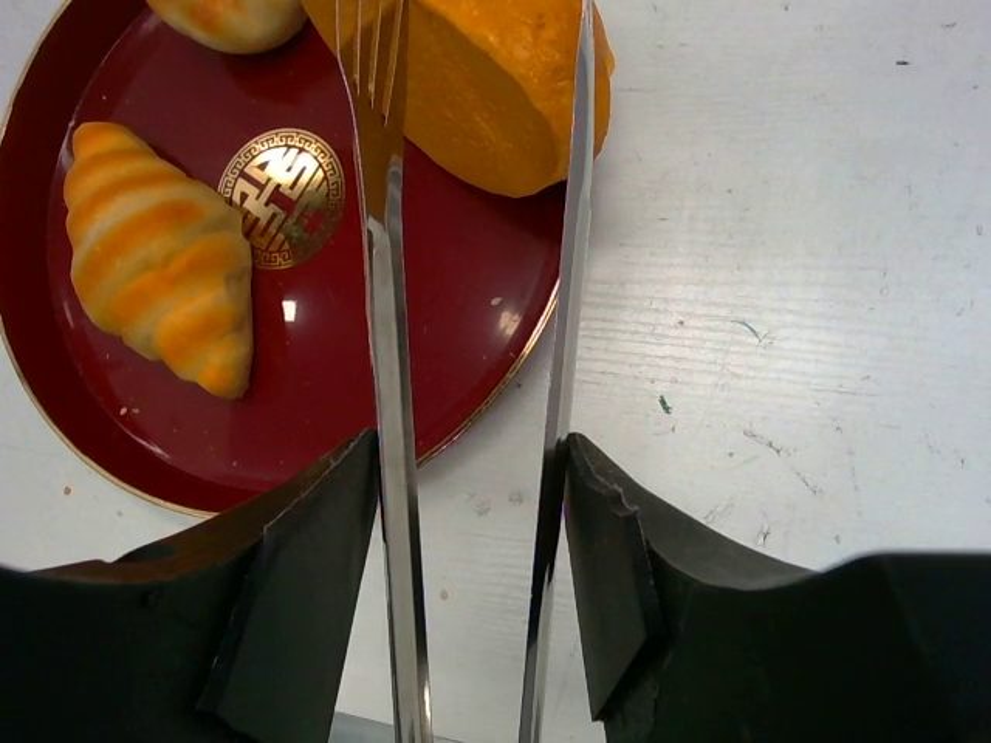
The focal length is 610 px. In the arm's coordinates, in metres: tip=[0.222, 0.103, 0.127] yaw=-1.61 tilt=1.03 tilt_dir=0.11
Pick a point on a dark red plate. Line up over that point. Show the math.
Dark red plate: pixel (191, 449)
Spot straight below the gripper: (544, 451)
Offset right in the picture ≈ -0.173 m
Offset up in the picture ≈ 0.000 m
Picture right, in the arm's axes = (cos(yaw), sin(yaw)) = (cos(-1.61), sin(-1.61)) = (-0.039, -0.999)
Picture up, in the arm's axes = (-sin(yaw), cos(yaw)) = (0.999, -0.039)
Move = offset right × picture right + offset up × picture up = -0.173 × (-0.039, -0.999) + 0.000 × (0.999, -0.039) = (0.007, 0.173) m
Target = tip + move = (0.222, 0.103) + (0.007, 0.173) = (0.229, 0.276) m
Length of the move = √(0.007² + 0.173²) = 0.173 m
Lined up already (within 0.02 m)? 0.173 ≥ 0.02, so no
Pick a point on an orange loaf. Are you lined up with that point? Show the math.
Orange loaf: pixel (160, 246)
Spot straight below the gripper: (544, 451)
Offset right in the picture ≈ -0.154 m
Offset up in the picture ≈ 0.085 m
Picture right, in the arm's axes = (cos(yaw), sin(yaw)) = (cos(-1.61), sin(-1.61)) = (-0.039, -0.999)
Picture up, in the arm's axes = (-sin(yaw), cos(yaw)) = (0.999, -0.039)
Move = offset right × picture right + offset up × picture up = -0.154 × (-0.039, -0.999) + 0.085 × (0.999, -0.039) = (0.091, 0.151) m
Target = tip + move = (0.222, 0.103) + (0.091, 0.151) = (0.313, 0.254) m
Length of the move = √(0.091² + 0.151²) = 0.176 m
Lined up (within 0.02 m)? 0.176 ≥ 0.02, so no
